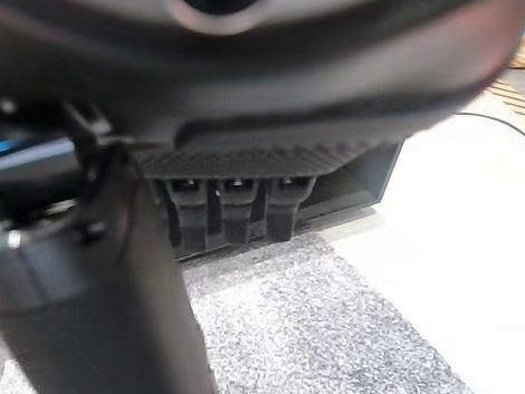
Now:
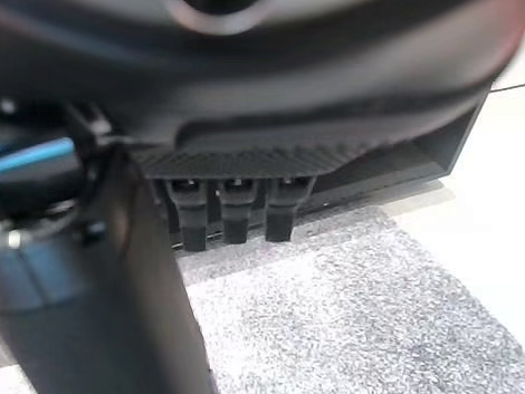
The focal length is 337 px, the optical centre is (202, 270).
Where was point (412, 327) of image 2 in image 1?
[351, 352]
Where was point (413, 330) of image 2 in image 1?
[353, 355]
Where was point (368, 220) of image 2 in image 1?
[308, 246]
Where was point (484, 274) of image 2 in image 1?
[414, 296]
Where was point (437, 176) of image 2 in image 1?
[369, 204]
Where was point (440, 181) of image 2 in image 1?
[373, 208]
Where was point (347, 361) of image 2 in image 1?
[293, 390]
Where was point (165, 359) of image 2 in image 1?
on the gripper
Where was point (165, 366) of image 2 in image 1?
on the gripper
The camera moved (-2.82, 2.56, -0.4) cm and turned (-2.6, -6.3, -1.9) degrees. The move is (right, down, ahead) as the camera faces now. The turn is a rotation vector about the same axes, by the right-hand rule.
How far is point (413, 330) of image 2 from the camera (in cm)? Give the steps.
Match in image 1: (353, 355)
Lens distortion: small
Without the rotation = (353, 355) rotated by (2.6, 6.3, 1.9) degrees = (395, 349)
Shift in y = 349 - 330 = 19 px
Pixels from centre = 349 - 270 = 79 px
Depth = (focal length * move down - pixels from centre * move ahead) / shift = (337 * 2.56 - 79 * (-0.4)) / 19 = (862.72 - (-31.6)) / 19 = 894.32 / 19 = 47.1 cm
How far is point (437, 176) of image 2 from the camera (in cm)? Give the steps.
Match in image 1: (369, 204)
Lens distortion: small
Without the rotation = (369, 204) rotated by (2.6, 6.3, 1.9) degrees = (423, 190)
Shift in x = 423 - 437 = -14 px
Pixels from centre = 423 - 202 = 221 px
Depth = (focal length * move right - pixels from centre * move ahead) / shift = (337 * (-2.82) - 221 * (-0.4)) / (-14) = (-950.34 - (-88.4)) / (-14) = -861.94 / (-14) = 61.6 cm
